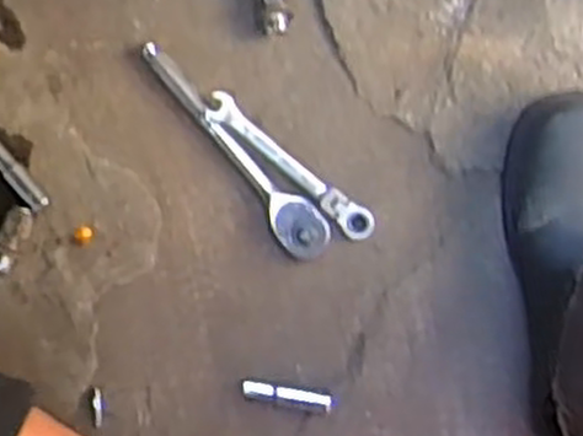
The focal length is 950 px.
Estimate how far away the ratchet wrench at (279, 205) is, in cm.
69.9
